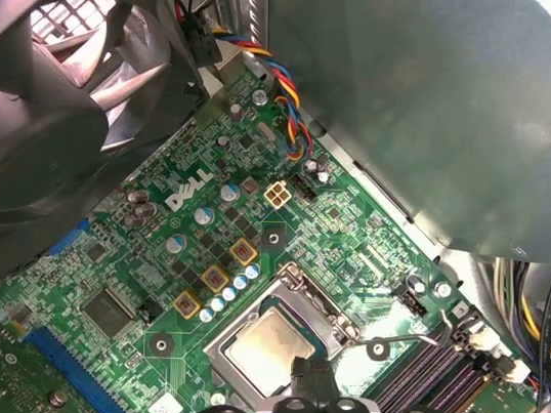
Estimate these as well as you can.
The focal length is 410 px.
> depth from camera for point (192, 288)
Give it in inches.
7.8
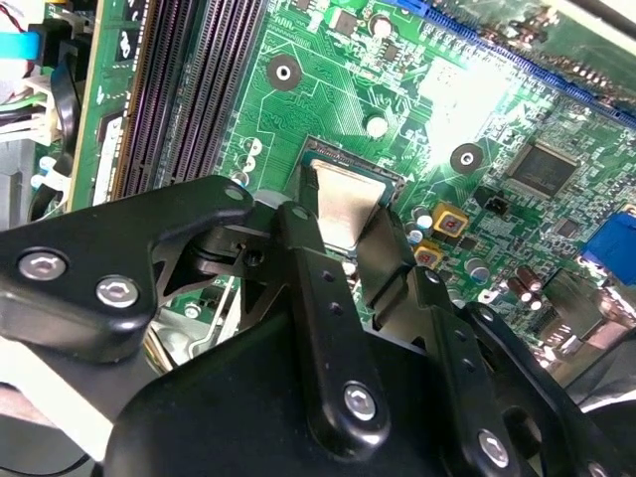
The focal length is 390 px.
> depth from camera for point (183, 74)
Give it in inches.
5.4
